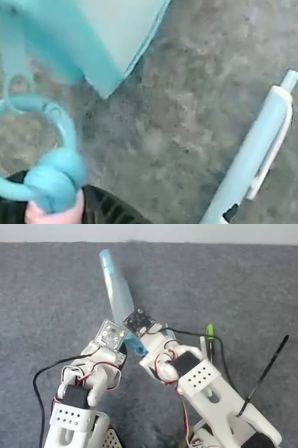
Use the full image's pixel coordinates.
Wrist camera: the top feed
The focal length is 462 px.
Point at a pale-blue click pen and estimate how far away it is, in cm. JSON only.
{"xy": [241, 182], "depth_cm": 19.8}
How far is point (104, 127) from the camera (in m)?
0.196
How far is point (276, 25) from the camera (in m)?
0.206
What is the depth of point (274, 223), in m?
0.201
